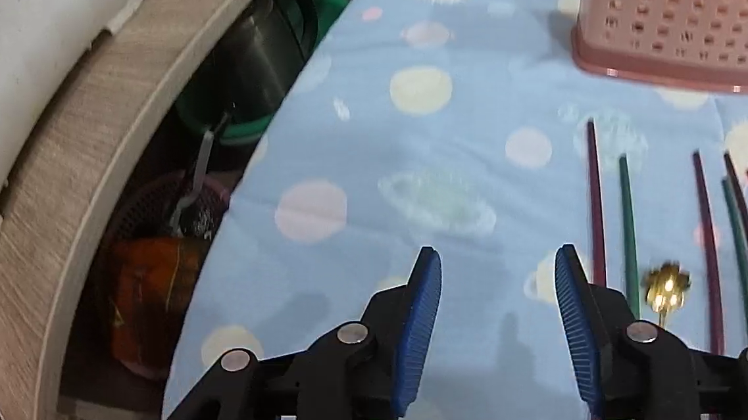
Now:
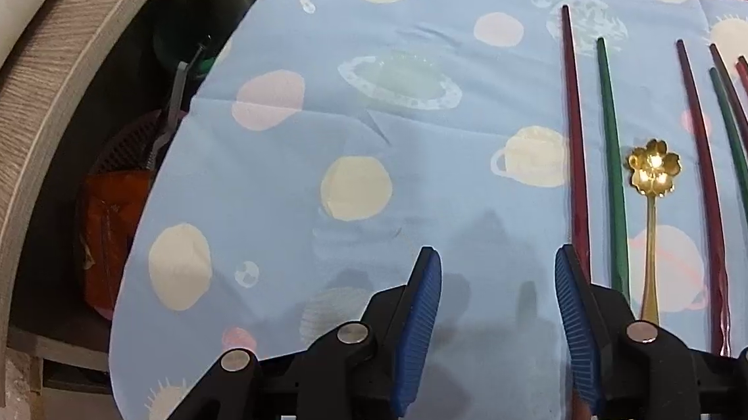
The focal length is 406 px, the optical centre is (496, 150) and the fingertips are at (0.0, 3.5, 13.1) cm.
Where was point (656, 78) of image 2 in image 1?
[673, 194]
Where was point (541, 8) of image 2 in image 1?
[568, 123]
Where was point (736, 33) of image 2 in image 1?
out of view
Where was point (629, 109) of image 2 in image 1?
[647, 228]
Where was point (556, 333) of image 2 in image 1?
out of view
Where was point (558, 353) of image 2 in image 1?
out of view
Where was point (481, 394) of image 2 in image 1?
out of view
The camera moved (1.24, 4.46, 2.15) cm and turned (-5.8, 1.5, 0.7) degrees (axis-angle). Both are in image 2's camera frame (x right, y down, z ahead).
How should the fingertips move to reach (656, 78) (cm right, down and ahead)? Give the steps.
Same point in image 1: (673, 194)
Lens distortion: too large to triangulate
Depth by eye ≈ 22.4 cm
Right of the camera ≈ 9.4 cm
Down from the camera ≈ -4.3 cm
From the fingertips = (right, down, depth) - fingertips = (9.4, -4.3, 22.4) - (0.0, 3.5, 13.1) = (9.4, -7.8, 9.3) cm
Is that point where the fingertips would close? no
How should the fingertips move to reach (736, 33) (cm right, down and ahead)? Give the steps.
Same point in image 1: out of view, so can't triangulate
Depth by eye ≈ 25.0 cm
Right of the camera ≈ 17.5 cm
Down from the camera ≈ -8.6 cm
From the fingertips = (right, down, depth) - fingertips = (17.5, -8.6, 25.0) - (0.0, 3.5, 13.1) = (17.5, -12.1, 11.9) cm
Is that point where the fingertips would close? no
